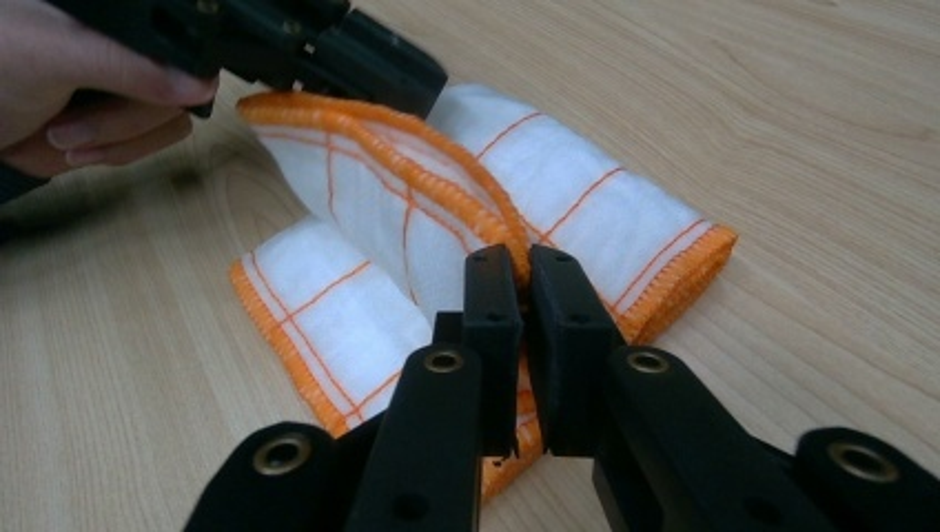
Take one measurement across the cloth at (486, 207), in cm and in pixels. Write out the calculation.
Actual size ≈ 14.9 cm
Opposite edges: (236, 283), (622, 167)
Size in the image = √((622 − 236)² + (283 − 167)²) = 403 px
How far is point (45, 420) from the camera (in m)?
0.179
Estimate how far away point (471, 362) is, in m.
0.067
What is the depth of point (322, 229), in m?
0.187
